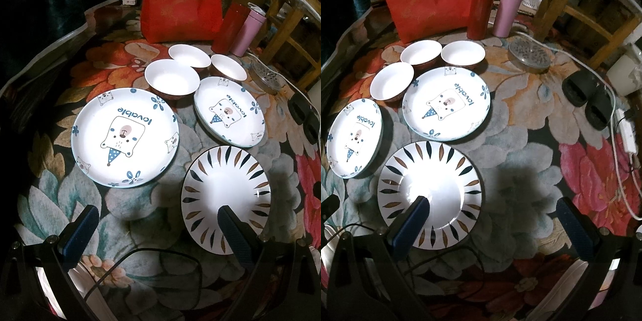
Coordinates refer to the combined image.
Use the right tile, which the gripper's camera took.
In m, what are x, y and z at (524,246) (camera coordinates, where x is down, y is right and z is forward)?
(0.182, 0.089, 0.277)

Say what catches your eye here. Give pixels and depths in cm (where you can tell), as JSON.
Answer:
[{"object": "leaf-pattern plate", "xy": [430, 194], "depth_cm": 27.6}, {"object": "glass lid", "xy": [529, 54]}]

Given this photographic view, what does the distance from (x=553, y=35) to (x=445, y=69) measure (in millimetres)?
570

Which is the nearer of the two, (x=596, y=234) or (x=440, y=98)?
(x=596, y=234)

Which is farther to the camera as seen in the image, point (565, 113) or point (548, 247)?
point (565, 113)

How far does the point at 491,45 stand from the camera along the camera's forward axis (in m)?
0.383

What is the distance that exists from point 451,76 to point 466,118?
0.388ft

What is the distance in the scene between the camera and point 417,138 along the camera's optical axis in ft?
0.974

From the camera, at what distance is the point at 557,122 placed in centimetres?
35.1

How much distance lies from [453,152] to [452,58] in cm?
26.2

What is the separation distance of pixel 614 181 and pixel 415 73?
68.0 centimetres

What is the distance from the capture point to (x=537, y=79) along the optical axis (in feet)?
1.225

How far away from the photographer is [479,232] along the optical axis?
0.273 m

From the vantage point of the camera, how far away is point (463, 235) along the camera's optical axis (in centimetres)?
24.4

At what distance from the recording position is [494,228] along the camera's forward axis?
0.279 meters

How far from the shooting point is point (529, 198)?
302mm

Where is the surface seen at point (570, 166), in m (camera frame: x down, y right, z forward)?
(0.015, 0.220, 0.331)

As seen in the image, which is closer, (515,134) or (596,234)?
(596,234)
